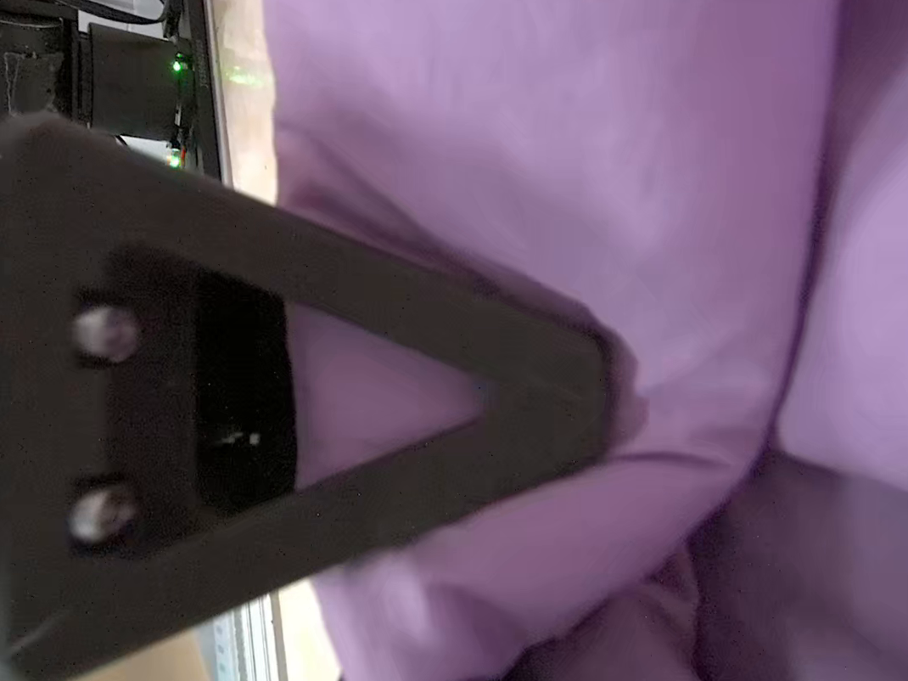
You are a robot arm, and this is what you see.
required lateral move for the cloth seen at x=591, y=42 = right
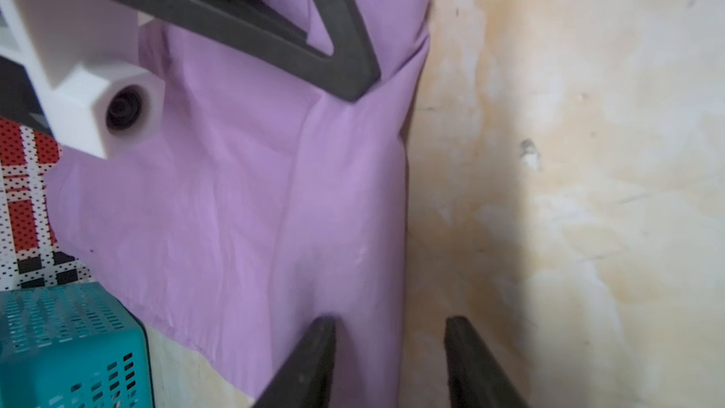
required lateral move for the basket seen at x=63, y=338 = left
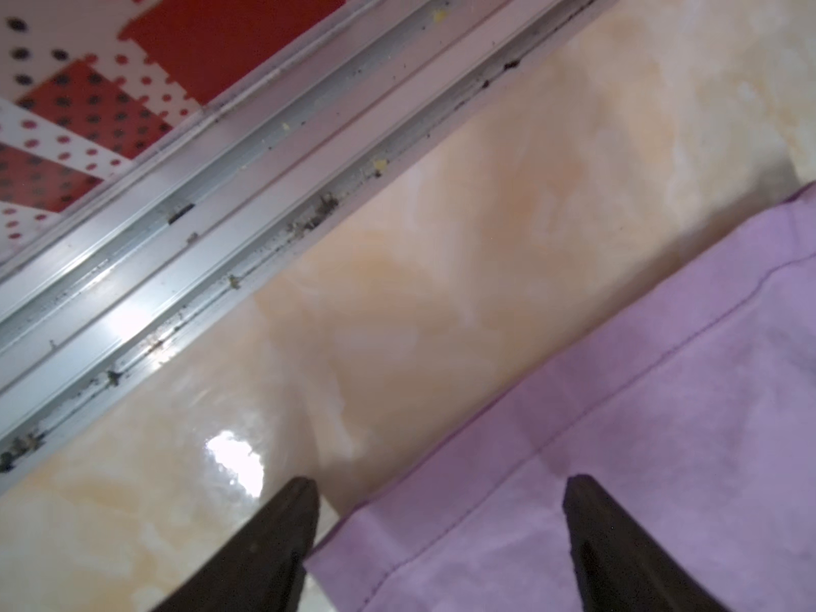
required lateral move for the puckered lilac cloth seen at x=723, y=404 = right
